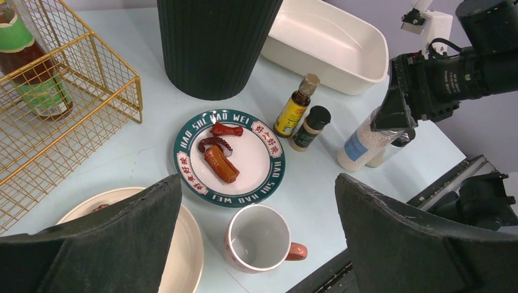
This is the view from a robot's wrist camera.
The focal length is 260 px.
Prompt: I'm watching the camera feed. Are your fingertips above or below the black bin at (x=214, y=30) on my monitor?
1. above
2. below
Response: 2

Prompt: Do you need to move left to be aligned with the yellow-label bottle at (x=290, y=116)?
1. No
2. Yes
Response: 1

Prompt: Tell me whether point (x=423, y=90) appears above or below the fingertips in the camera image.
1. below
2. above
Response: 2

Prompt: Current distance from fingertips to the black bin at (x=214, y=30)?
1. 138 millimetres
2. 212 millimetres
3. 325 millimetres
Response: 3

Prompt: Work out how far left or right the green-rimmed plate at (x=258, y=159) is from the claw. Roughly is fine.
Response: 3 millimetres to the left.

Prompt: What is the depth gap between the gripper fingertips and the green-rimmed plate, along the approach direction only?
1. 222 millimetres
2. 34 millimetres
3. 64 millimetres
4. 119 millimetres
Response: 1

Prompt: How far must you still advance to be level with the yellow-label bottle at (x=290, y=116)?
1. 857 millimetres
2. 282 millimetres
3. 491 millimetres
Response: 2

